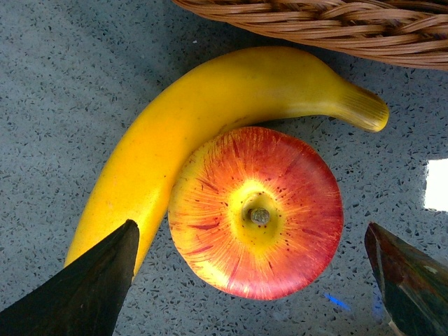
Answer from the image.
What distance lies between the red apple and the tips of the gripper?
0.6 centimetres.

